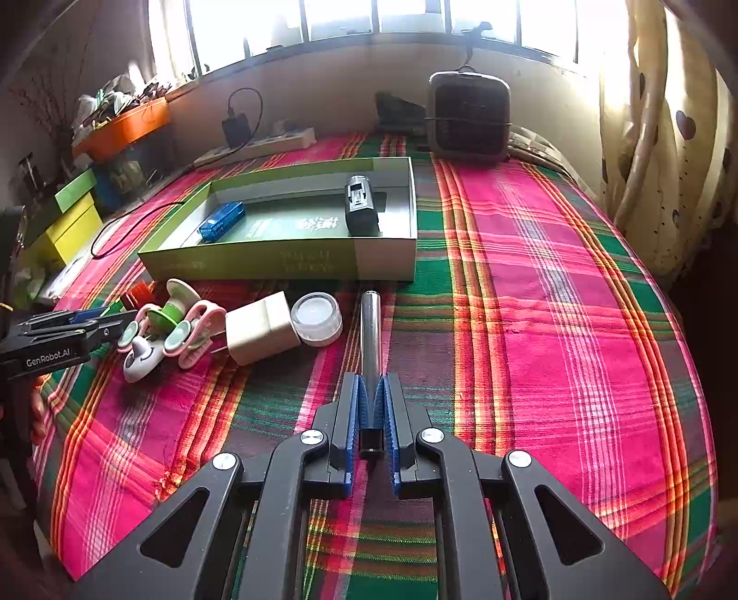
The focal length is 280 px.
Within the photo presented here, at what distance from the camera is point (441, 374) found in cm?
14.2

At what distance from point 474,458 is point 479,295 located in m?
0.125

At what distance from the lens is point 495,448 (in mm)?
112

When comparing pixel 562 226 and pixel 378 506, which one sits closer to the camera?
pixel 378 506

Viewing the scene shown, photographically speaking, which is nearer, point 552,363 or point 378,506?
point 378,506

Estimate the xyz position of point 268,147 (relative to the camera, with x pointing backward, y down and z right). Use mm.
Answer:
(-439, -300, -183)

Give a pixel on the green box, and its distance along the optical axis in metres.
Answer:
[294,263], 0.187 metres

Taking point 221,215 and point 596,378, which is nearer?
point 596,378

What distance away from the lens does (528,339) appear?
0.490ft

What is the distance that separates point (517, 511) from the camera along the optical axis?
0.048 m

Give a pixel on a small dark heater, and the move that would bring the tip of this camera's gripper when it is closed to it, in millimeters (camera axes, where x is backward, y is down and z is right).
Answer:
(467, 116), offset (-164, -292, 131)

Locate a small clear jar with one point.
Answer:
[318,318]

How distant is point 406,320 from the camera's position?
168 millimetres

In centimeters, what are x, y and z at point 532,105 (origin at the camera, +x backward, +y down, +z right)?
(-38.2, -40.7, 33.0)

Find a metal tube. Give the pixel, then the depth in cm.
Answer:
(370, 333), 12.8 cm

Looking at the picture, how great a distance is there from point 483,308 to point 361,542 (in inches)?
5.82

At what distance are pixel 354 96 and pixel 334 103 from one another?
0.144 ft

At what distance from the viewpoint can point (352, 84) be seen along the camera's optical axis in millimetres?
427

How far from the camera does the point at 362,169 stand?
0.884 feet

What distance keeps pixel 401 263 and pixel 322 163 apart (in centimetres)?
16.9

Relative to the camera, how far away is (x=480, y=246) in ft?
0.689
